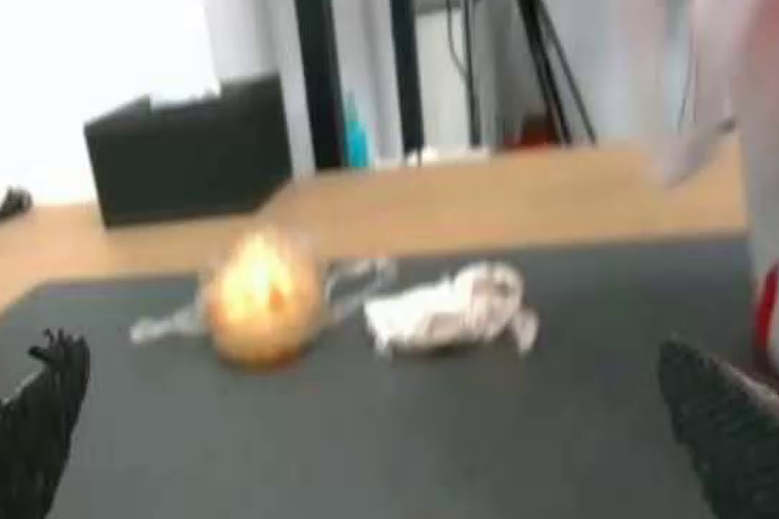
(1) Roughly how long would you say the black tissue box at (194,158) is in inches? Round it. Leave out the unit.
Solution: 9
(2) Need to know the nearer one: the white tissue at (471,305) or the black tissue box at (194,158).
Solution: white tissue
